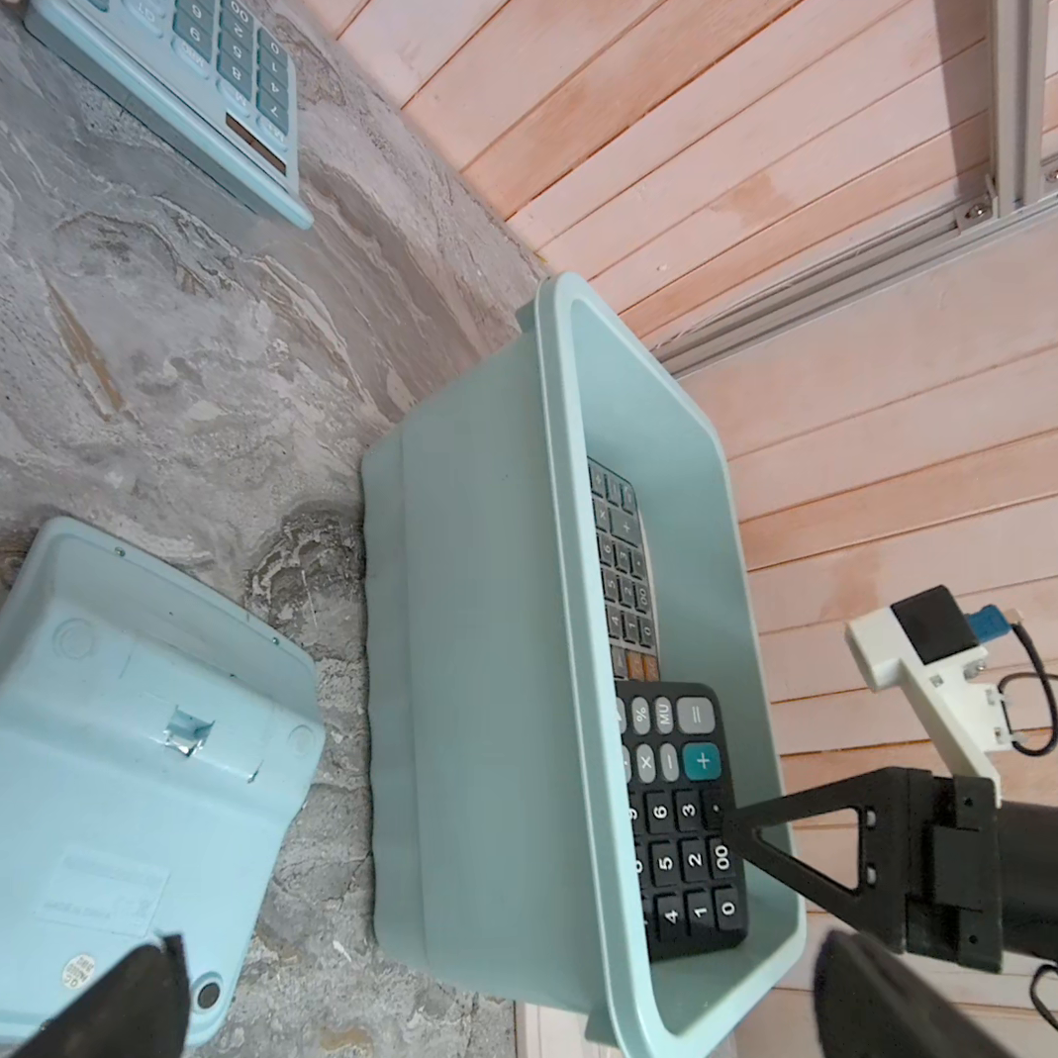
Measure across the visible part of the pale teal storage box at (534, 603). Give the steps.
Actual size ≈ 24.4 cm
Edges: (492, 356), (611, 1043)
Size in pixels = √((611 - 492)² + (1043 - 356)²) = 697 px
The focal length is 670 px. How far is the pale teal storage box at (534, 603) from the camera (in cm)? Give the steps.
Distance from the camera = focal length × actual size / size in pixels = 670 × 24.4 / 697 = 23.5 cm
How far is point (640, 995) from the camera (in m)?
0.203
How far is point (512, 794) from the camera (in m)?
0.245
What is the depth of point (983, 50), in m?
0.510
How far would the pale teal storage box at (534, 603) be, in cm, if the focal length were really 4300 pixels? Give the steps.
Distance from the camera = focal length × actual size / size in pixels = 4300 × 24.4 / 697 = 150.5 cm
